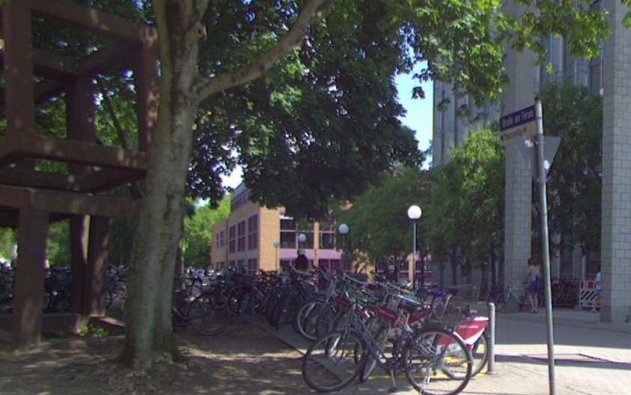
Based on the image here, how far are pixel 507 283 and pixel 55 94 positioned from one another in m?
14.6

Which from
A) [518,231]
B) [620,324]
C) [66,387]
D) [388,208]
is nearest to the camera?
[66,387]

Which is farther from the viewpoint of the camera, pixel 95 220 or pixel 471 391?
pixel 95 220

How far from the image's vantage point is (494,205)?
31.0 metres

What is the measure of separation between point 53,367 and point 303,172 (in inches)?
430

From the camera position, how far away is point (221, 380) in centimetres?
778

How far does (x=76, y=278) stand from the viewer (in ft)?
43.3

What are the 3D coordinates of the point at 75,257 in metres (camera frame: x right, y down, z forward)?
(-3.98, 1.01, 13.30)

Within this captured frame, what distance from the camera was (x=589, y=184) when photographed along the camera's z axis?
84.9ft

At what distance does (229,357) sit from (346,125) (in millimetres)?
7494

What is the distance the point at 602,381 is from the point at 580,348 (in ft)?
11.4

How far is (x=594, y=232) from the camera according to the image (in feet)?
80.2

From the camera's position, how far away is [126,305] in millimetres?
8028

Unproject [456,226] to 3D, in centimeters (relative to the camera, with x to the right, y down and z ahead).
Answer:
(637, 123, 3292)

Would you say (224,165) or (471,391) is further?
(224,165)

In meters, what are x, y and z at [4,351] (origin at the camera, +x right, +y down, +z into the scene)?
(-3.97, 1.95, 10.20)

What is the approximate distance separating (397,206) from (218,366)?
37207 millimetres

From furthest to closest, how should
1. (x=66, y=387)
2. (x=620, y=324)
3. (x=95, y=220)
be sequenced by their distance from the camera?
(x=620, y=324)
(x=95, y=220)
(x=66, y=387)

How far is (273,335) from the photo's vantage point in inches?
493

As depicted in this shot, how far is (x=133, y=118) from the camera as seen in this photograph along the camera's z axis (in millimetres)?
23732

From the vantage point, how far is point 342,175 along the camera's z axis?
712 inches

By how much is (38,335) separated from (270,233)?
6653 cm

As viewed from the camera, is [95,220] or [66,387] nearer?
[66,387]
